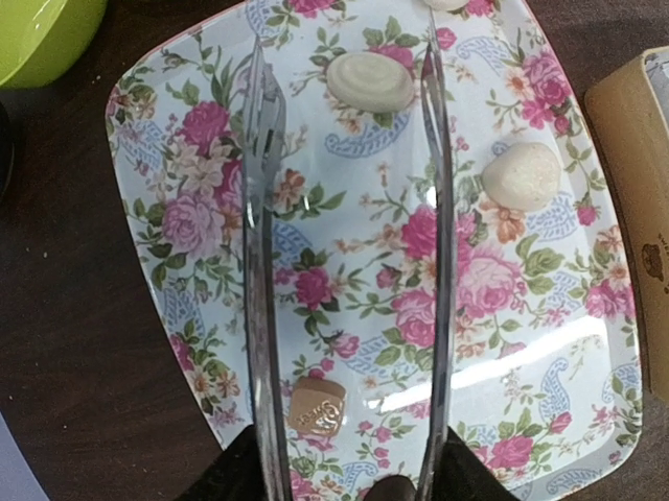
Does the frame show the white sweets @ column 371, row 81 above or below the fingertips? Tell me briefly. In the frame, the white sweets @ column 371, row 81 is above the fingertips.
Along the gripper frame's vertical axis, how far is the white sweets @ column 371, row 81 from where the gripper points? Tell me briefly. It's 100 mm up in the gripper's frame.
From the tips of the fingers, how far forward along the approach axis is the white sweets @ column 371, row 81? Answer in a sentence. The axial distance from the jaws to the white sweets @ column 371, row 81 is 90 mm.
